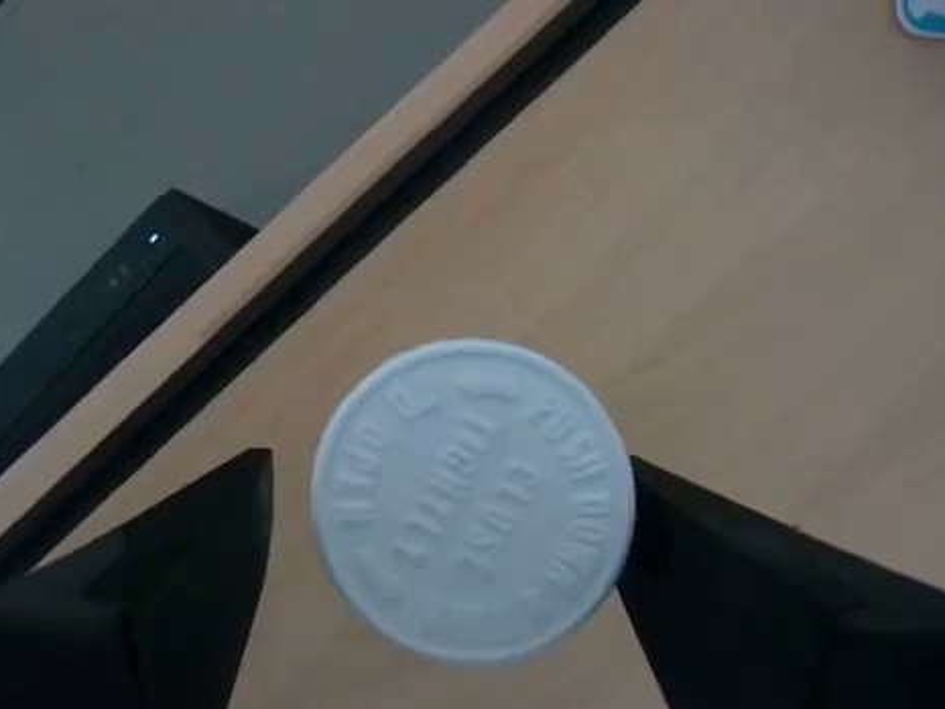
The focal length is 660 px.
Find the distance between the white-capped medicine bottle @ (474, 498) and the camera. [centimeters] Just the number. 8.0
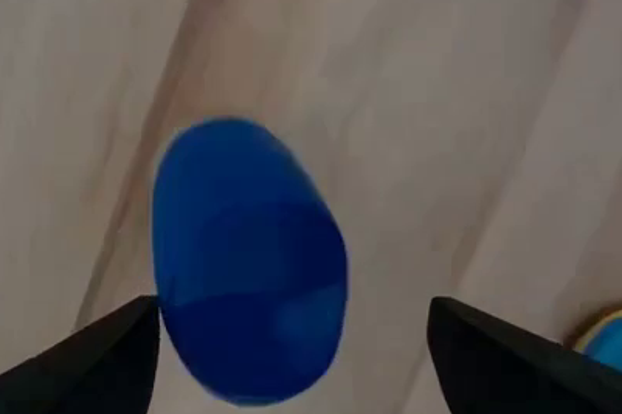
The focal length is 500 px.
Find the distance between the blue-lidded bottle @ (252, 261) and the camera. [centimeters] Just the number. 9.9
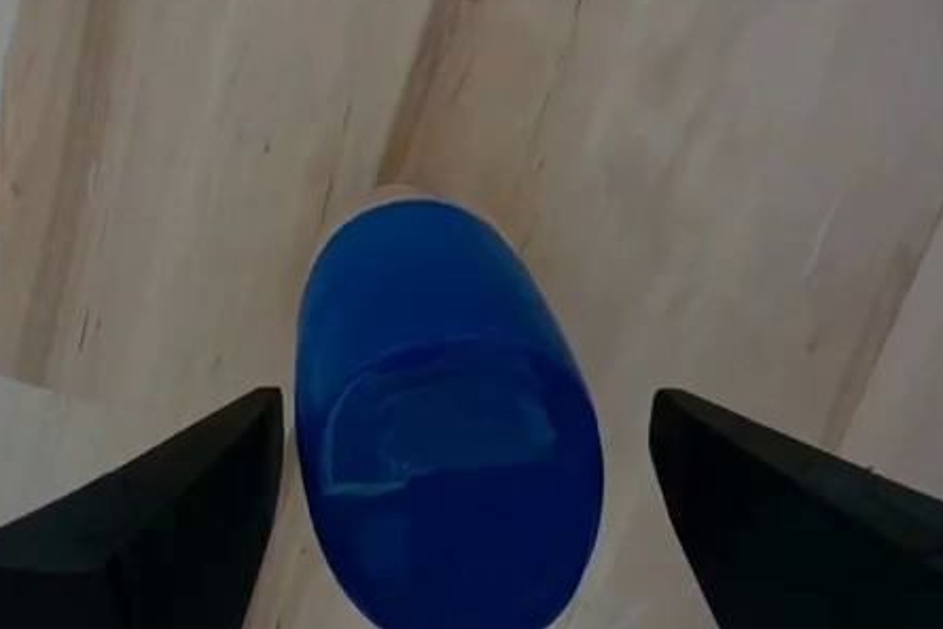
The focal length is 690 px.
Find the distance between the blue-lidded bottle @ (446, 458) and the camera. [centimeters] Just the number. 8.3
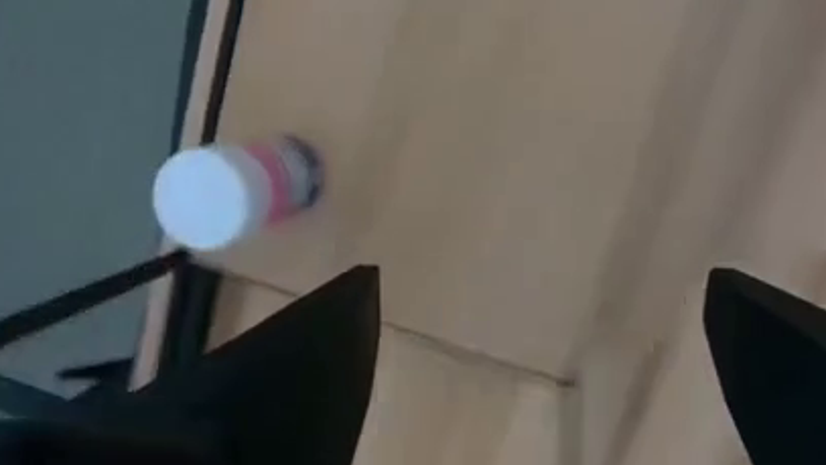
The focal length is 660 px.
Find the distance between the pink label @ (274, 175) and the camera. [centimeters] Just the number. 26.3
